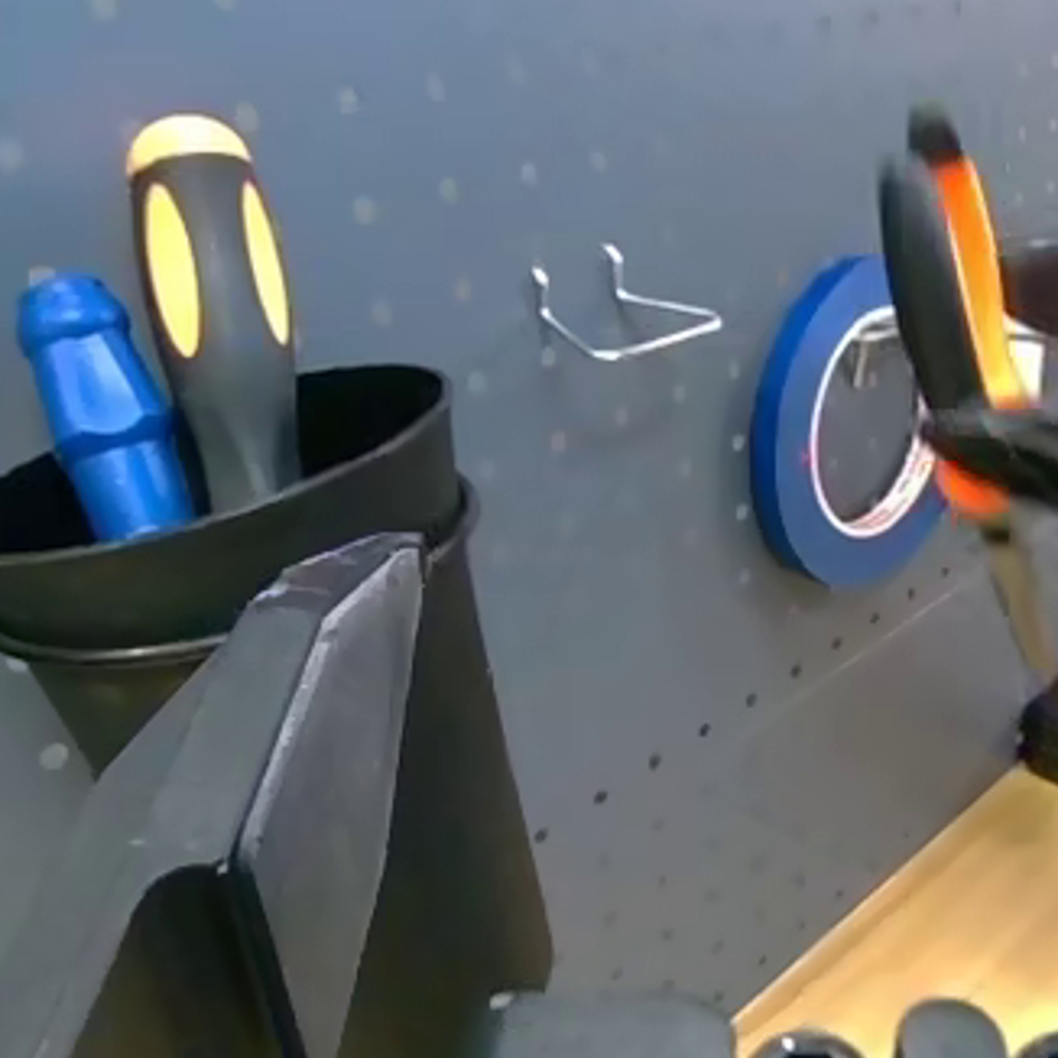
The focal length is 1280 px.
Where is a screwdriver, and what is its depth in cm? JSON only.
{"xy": [202, 228], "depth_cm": 23.0}
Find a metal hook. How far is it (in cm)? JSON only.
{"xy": [709, 319], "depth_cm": 38.7}
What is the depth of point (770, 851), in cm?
48.0
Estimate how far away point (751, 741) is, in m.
0.455
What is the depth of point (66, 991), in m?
0.069
